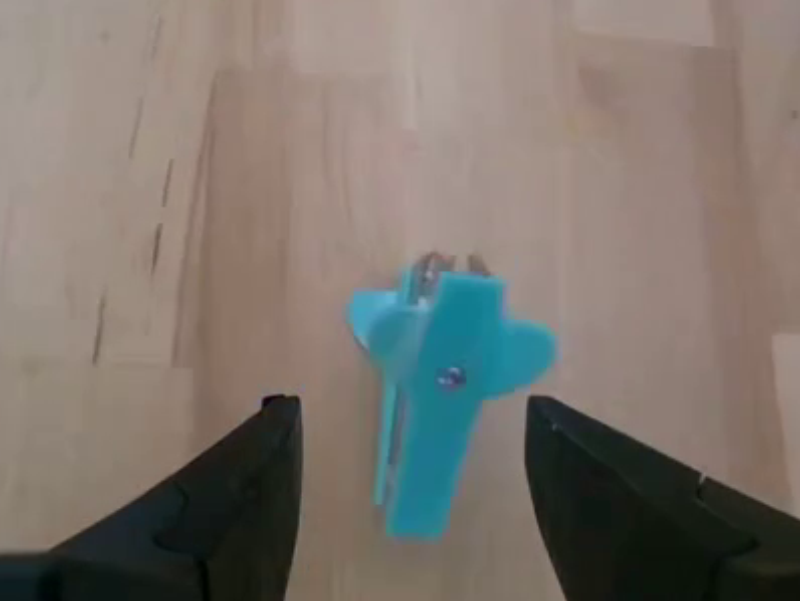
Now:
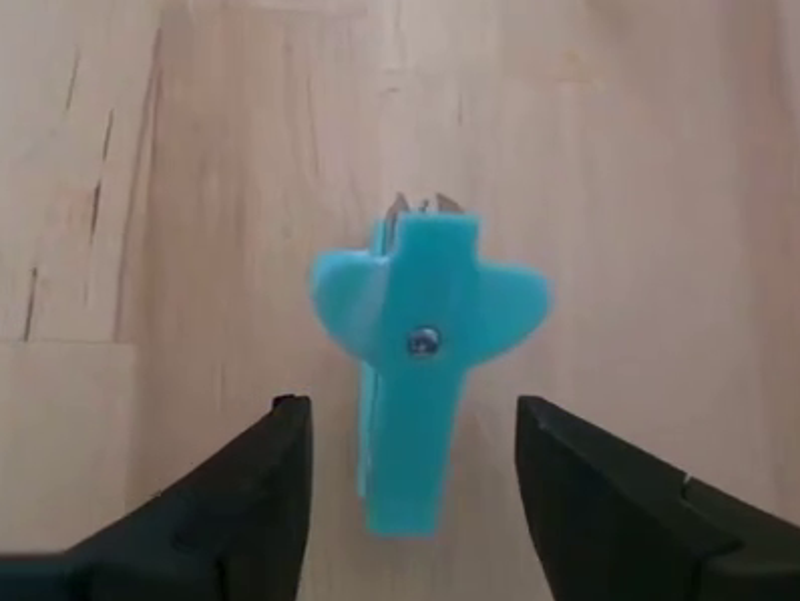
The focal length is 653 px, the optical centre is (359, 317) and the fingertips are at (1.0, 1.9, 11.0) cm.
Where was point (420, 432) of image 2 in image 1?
[446, 445]
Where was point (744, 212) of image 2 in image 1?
[711, 263]
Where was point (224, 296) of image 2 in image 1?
[268, 325]
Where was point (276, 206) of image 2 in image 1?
[314, 247]
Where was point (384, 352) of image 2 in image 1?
[417, 384]
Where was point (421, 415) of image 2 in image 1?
[448, 430]
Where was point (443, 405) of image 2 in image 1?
[462, 426]
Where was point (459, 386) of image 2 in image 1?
[477, 412]
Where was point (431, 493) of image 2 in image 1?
[446, 500]
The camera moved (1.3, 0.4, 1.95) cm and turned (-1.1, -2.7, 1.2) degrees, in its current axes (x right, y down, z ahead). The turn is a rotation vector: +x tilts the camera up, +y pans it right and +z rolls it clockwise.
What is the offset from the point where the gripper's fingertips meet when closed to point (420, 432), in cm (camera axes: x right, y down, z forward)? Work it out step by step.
Match in image 1: (446, 445)
Lens distortion: small
Without the rotation = (446, 445) rotated by (1.1, 2.7, -1.2) degrees = (480, 431)
Parallax in x = 480 − 420 = 60 px
Pixels from centre = 480 − 359 = 121 px
Depth = (focal length × move right − pixels from centre × move ahead) / parallax = (653 × 1.3 − 121 × 1.95) / 60 = (848.9 − 235.95) / 60 = 612.95 / 60 = 10.2 cm
Right of the camera = (x − centre x) × depth / focal length = (420 − 359) × 10.2 / 653 = 1.0 cm
Down from the camera = (y − centre y) × depth / focal length = (432 − 317) × 10.2 / 653 = 1.8 cm
From the fingertips = (right, down, depth) − fingertips = (1.0, 1.8, 10.2) − (1.0, 1.9, 11.0) = (0.0, -0.1, -0.8) cm
Is that point where the fingertips would close? yes
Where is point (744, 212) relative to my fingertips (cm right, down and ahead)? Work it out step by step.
Match in image 1: (711, 263)
Lens distortion: small
Without the rotation = (711, 263) rotated by (1.1, 2.7, -1.2) degrees = (751, 241)
Parallax in y = 241 − 212 = 29 px
Pixels from centre = 241 − 317 = -76 px
Depth = (focal length × move down − pixels from centre × move ahead) / parallax = (653 × 0.4 − (-76) × 1.95) / 29 = (261.2 − (-148.2)) / 29 = 409.4 / 29 = 14.1 cm
Right of the camera = (x − centre x) × depth / focal length = (744 − 359) × 14.1 / 653 = 8.3 cm
Down from the camera = (y − centre y) × depth / focal length = (212 − 317) × 14.1 / 653 = -2.3 cm
From the fingertips = (right, down, depth) − fingertips = (8.3, -2.3, 14.1) − (1.0, 1.9, 11.0) = (7.3, -4.2, 3.1) cm
Is that point where the fingertips would close? no
